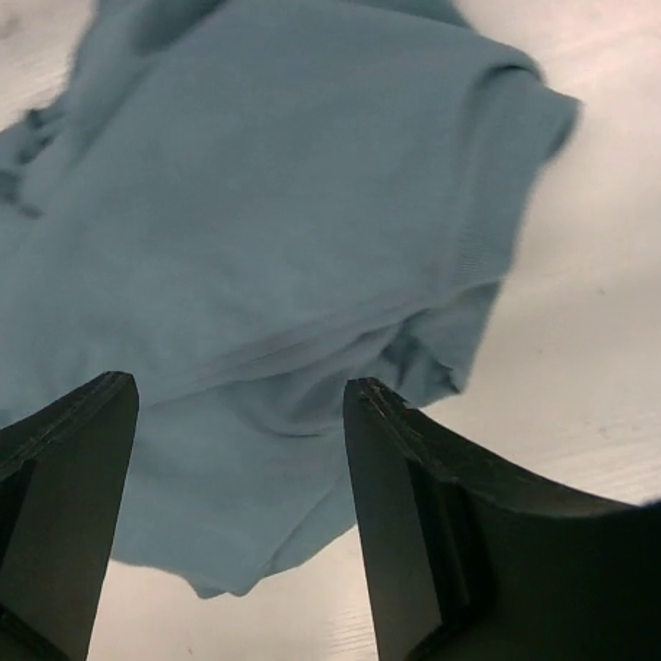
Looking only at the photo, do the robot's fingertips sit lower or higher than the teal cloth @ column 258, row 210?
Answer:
lower
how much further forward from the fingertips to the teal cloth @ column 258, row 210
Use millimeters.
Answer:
81 millimeters
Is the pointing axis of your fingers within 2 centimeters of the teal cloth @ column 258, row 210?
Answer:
yes
